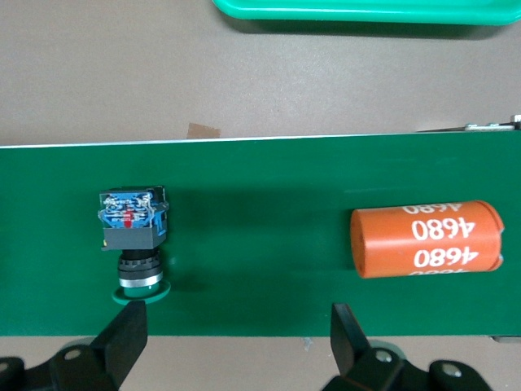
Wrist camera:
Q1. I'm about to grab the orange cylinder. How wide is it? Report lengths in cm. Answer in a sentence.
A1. I'd say 4.3 cm.

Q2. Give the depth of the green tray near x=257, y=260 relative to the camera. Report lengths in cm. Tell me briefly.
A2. 22.7 cm.

